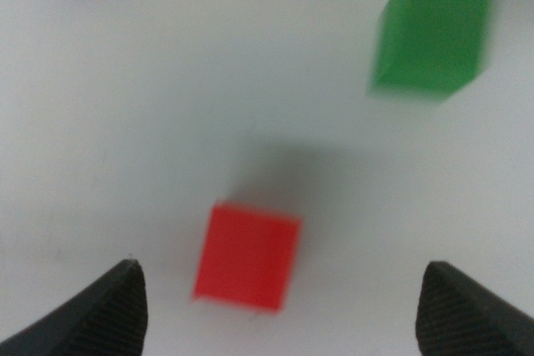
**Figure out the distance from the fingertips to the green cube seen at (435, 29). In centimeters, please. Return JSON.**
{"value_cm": 17.6}

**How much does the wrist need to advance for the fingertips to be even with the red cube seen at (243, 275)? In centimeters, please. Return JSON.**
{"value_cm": 9.4}

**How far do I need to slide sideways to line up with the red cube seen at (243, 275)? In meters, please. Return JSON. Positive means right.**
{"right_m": -0.013}

